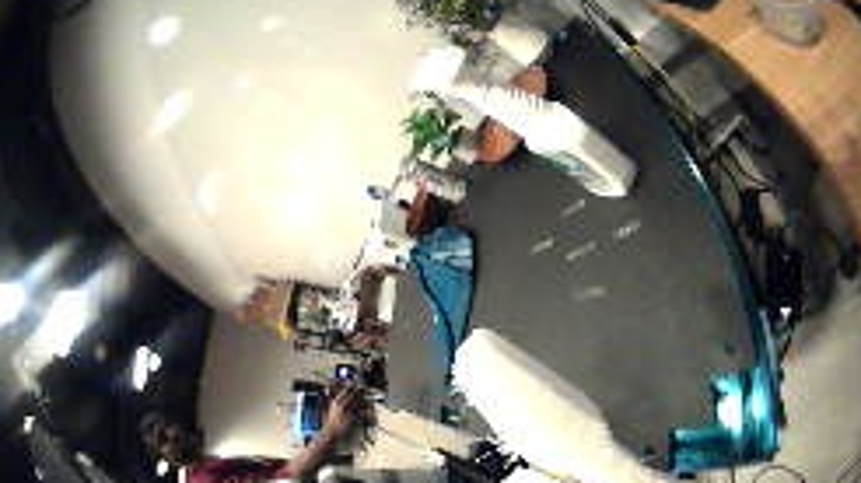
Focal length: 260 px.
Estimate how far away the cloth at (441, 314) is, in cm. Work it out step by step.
True size ≈ 34.4 cm
Endpoints: (441, 229), (441, 362)
Size in the image = 362 - 229 = 133 px
Depth = focal length * true size / size in the image = 260 * 34.4 / 133 = 67.2 cm
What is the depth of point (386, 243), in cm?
102.7
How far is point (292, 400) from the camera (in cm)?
393.4
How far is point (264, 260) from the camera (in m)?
1.975
